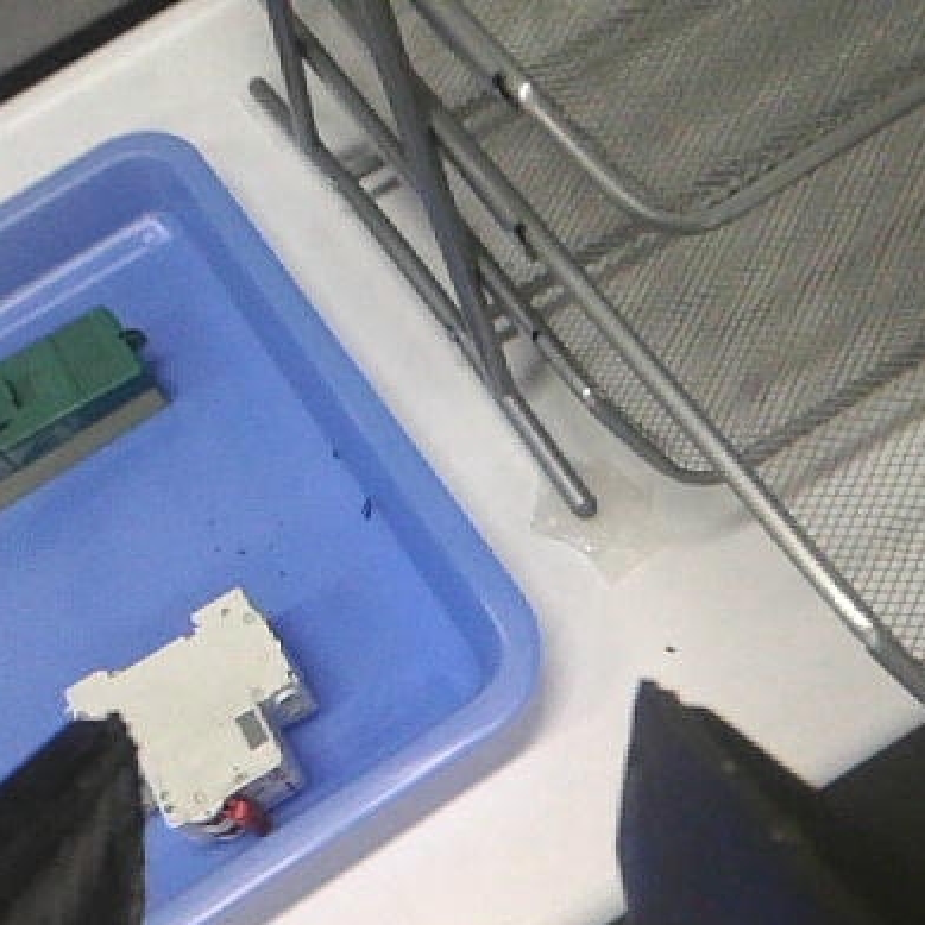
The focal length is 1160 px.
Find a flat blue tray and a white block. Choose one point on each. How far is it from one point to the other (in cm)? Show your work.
Flat blue tray: pixel (486, 628), depth ≈ 40.6 cm
White block: pixel (200, 709), depth ≈ 39.6 cm
Offset in the image plane ≈ 10.1 cm
Depth offset = 40.6 − 39.6 = 1.0 cm
Total distance = √(offset in the image plane² + depth offset²) = √(10.1² + 1.0²) = 10.1 cm
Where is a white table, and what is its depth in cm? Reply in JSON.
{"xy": [403, 892], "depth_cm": 39.3}
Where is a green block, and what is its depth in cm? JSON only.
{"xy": [10, 426], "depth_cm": 47.0}
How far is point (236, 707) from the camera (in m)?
0.394
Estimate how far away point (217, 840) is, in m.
0.405
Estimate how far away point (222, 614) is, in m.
0.411
